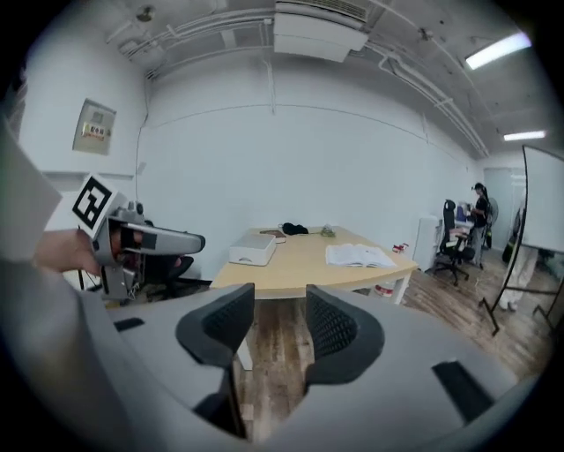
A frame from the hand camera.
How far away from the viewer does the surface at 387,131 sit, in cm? ~136.8 cm.
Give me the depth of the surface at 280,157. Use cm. ~133.2 cm.
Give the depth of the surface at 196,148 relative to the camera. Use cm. ~124.7 cm.
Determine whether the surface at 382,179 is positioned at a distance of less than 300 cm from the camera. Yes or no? Yes.
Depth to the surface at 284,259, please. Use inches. ~27.3 in.
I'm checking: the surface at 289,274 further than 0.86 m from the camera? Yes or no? No.
